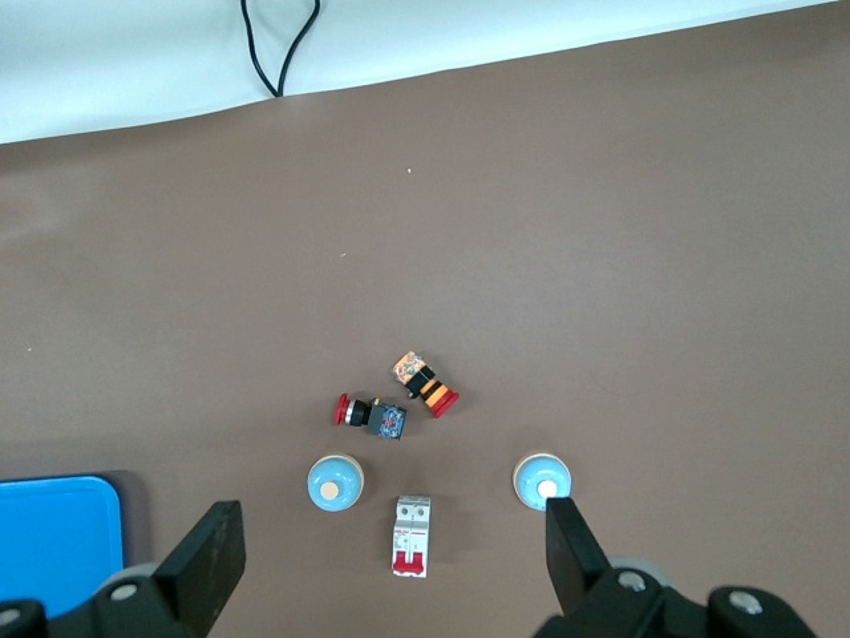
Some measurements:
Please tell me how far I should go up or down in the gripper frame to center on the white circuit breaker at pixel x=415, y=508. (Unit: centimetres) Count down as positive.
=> 18.8
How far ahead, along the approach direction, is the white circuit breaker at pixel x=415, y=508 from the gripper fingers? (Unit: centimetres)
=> 37.4
